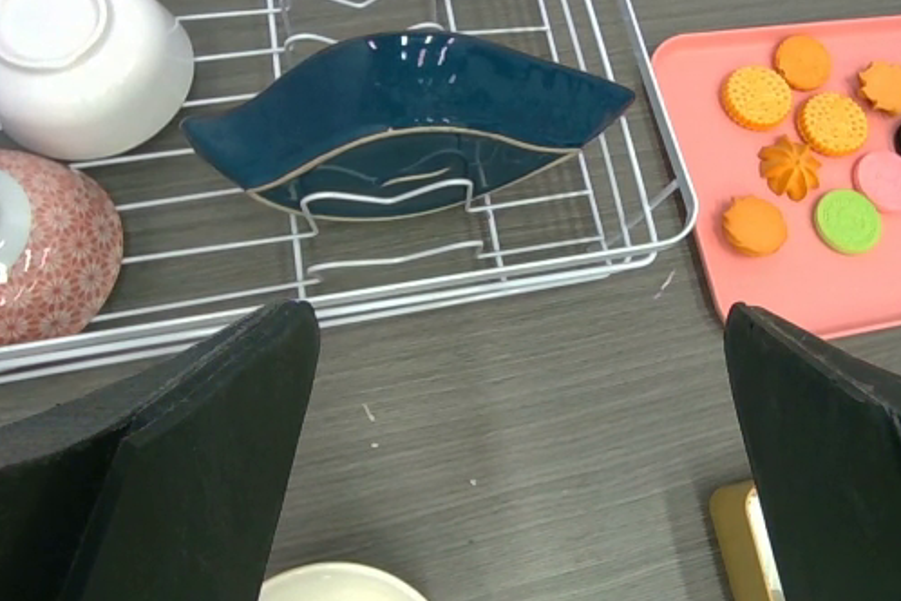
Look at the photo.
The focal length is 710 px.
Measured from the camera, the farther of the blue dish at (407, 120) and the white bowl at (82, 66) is the white bowl.
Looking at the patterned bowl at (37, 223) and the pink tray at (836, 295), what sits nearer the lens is the patterned bowl.
